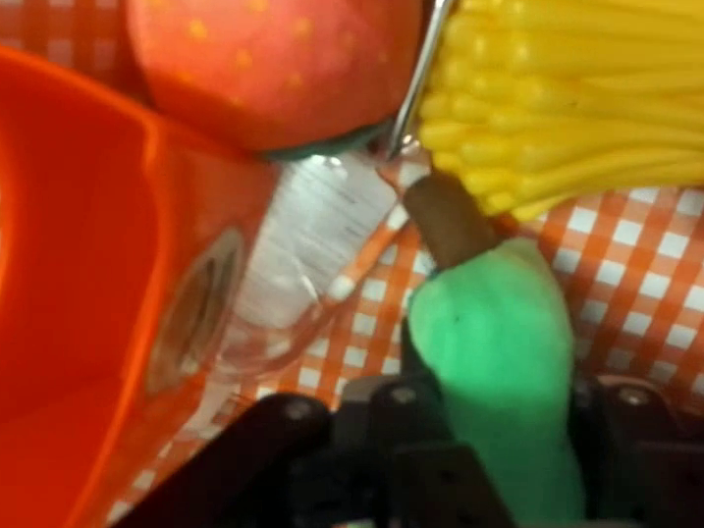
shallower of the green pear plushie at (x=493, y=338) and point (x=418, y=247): The green pear plushie at (x=493, y=338)
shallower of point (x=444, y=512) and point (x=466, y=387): Point (x=444, y=512)
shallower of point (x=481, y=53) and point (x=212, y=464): Point (x=212, y=464)
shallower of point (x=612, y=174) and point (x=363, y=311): Point (x=612, y=174)
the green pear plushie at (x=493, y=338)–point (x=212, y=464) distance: 5.8 cm
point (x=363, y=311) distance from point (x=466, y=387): 5.0 cm
